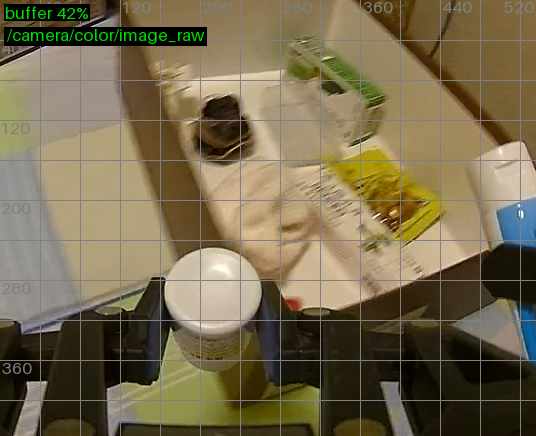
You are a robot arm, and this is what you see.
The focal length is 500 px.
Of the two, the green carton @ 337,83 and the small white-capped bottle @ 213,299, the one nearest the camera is the small white-capped bottle.
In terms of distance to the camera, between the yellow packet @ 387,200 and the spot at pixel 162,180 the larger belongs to the yellow packet @ 387,200.
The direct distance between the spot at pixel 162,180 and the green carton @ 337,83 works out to 0.212 m.
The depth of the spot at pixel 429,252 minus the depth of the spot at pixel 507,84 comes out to -0.387 m.
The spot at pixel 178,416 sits 0.295 m from the camera.
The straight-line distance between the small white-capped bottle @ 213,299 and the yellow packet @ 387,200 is 0.322 m.
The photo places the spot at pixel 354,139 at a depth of 0.485 m.
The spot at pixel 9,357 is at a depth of 0.082 m.
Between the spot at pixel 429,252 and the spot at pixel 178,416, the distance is 0.250 m.
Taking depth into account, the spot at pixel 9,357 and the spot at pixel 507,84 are 0.908 m apart.
